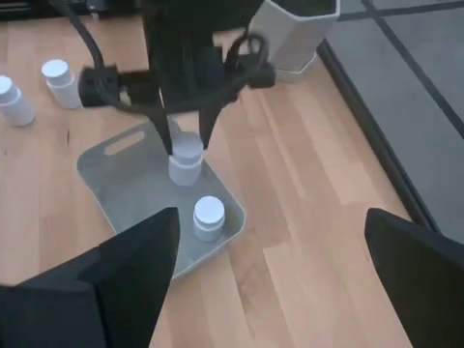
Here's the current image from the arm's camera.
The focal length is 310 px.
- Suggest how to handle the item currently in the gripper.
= Keep it upright and lower it gently.
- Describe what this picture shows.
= A dark gripper holds a small white bottle over a grey tray on a wooden surface, with another white bottle on the tray and more standing nearby.
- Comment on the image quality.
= The image is evenly lit but somewhat soft and blurry.
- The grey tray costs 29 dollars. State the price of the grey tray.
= 29 dollars
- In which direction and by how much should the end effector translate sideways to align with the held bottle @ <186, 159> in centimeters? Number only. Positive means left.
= 7.2
